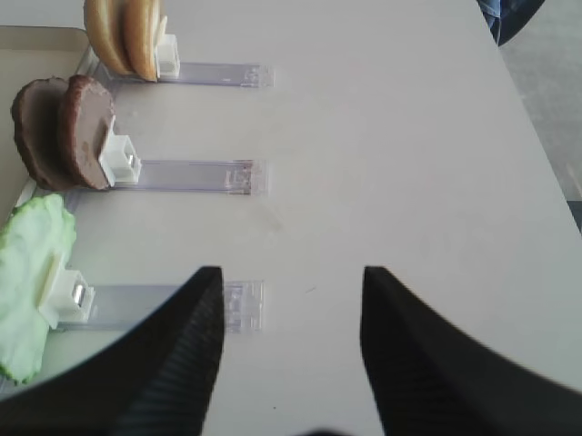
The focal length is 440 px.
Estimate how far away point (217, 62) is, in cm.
47.2
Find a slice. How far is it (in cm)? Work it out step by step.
Pixel: (37, 102)
Opposite edges: (37, 80), (47, 188)
Size in pixels = sqrt((47 - 37)**2 + (188 - 80)**2) = 108 px
Real size ~ 7.3 cm
Depth = focal length * real size / size in pixels = 440 * 7.3 / 108 = 29.7 cm
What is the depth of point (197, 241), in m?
0.33
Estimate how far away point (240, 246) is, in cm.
33.3
